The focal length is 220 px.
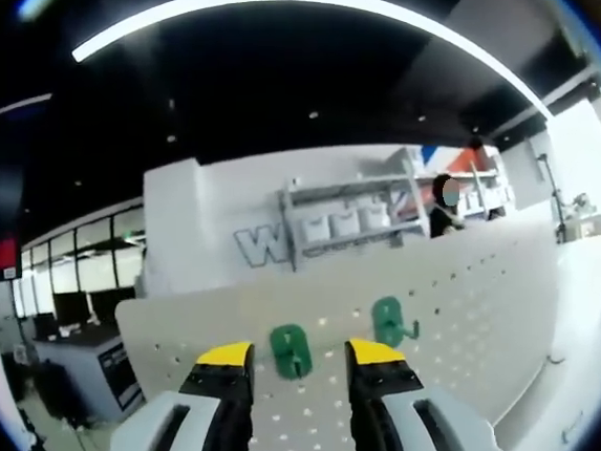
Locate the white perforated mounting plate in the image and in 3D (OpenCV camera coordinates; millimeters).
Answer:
(481, 297), at (194, 72, 170)

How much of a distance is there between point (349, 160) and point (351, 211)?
3.553 ft

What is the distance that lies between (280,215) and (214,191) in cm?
89.6

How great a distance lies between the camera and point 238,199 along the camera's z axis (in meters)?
2.66

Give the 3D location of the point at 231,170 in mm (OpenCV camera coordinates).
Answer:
(-884, -715, 2716)

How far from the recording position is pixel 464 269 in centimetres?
17.1

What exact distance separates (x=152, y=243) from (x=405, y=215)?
305.8cm

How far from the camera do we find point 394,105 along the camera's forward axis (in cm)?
228.6

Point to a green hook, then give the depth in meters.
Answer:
(291,349), 0.139 meters

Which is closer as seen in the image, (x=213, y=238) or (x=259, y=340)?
(x=259, y=340)

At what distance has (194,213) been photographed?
2.32 m

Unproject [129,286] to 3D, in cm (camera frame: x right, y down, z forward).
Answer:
(-253.3, 86.9, 249.6)

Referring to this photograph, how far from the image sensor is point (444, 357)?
15.3 cm

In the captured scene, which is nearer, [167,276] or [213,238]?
[167,276]

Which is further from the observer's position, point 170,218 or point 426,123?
point 426,123

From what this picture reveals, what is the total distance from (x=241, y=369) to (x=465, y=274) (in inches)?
8.20

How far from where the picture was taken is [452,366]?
153 millimetres

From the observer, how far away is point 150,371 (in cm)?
12.0

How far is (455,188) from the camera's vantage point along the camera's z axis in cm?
137.8
